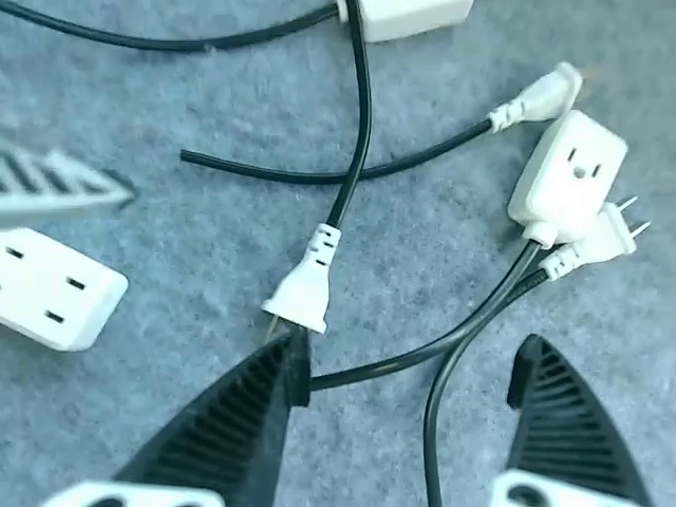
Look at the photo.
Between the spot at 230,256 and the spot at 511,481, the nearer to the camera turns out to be the spot at 511,481.
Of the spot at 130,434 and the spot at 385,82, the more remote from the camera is the spot at 385,82.
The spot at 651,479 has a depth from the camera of 185 millimeters.
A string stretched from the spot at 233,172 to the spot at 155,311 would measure 58 millimeters.
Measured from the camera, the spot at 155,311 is 171 millimeters away.
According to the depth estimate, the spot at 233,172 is 181 millimeters from the camera.
